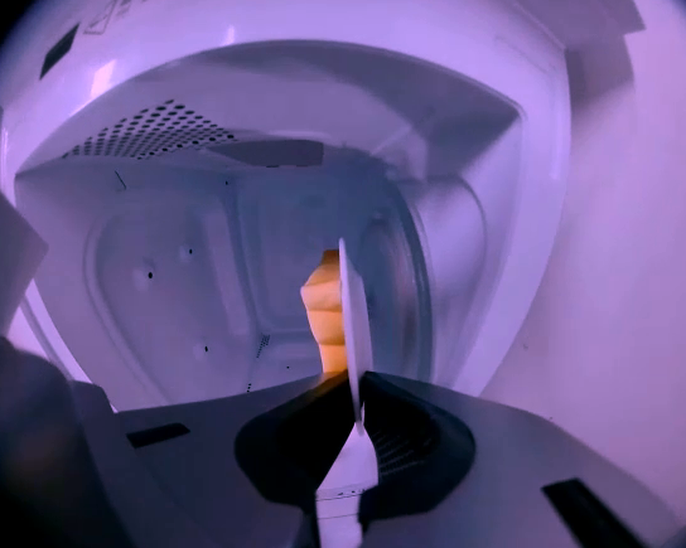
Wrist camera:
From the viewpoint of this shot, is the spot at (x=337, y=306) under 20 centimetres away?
Yes
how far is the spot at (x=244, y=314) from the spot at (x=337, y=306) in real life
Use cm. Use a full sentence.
Measured point to point, the spot at (x=337, y=306) and the spot at (x=244, y=314) are 24.1 centimetres apart.
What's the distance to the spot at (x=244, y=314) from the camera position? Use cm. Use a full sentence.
The image puts the spot at (x=244, y=314) at a depth of 28.1 centimetres.
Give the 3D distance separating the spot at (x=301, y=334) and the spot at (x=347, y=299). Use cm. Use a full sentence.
As the crow flies, the spot at (x=301, y=334) to the spot at (x=347, y=299) is 27.3 centimetres.
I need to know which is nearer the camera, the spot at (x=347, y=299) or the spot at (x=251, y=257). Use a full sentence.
Comparing how far the spot at (x=347, y=299) and the spot at (x=251, y=257) are from the camera, the nearer is the spot at (x=347, y=299).
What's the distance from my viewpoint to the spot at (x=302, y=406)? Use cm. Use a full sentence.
Looking through the camera, the spot at (x=302, y=406) is about 6.6 centimetres away.
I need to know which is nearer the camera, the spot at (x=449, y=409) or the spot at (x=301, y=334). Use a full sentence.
Of the spot at (x=449, y=409) and the spot at (x=301, y=334), the shallower in depth is the spot at (x=449, y=409).
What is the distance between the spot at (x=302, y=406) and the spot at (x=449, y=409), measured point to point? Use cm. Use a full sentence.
The real-world distance between the spot at (x=302, y=406) and the spot at (x=449, y=409) is approximately 5.7 centimetres.
